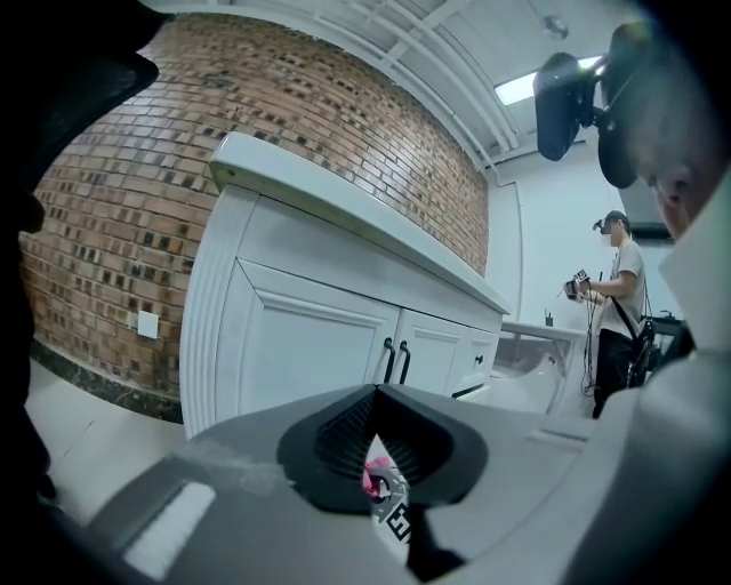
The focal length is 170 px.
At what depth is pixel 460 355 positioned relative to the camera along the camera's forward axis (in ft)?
1.57

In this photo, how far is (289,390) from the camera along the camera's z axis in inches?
8.89

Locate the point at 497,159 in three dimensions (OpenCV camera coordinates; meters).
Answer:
(1.525, -1.647, 1.475)

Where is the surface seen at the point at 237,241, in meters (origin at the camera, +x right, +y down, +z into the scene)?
(-0.166, -0.067, 0.178)

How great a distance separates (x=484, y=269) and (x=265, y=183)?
193.7 cm

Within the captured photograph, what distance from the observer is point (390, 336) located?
32.4cm

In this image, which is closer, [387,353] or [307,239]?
[307,239]

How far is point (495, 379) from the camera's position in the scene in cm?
76.7

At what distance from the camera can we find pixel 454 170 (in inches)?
49.11

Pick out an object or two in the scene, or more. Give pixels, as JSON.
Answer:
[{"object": "person", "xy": [617, 296]}]

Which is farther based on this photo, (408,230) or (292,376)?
(408,230)

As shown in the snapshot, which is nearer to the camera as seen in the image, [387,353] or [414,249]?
[414,249]

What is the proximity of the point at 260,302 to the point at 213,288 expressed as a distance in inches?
2.46

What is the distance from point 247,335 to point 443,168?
163.6 centimetres

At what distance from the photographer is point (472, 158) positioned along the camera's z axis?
4.876 ft

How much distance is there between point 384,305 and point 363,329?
5.7cm

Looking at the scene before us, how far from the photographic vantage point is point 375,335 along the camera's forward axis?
30.7 centimetres

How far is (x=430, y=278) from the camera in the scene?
14.61 inches
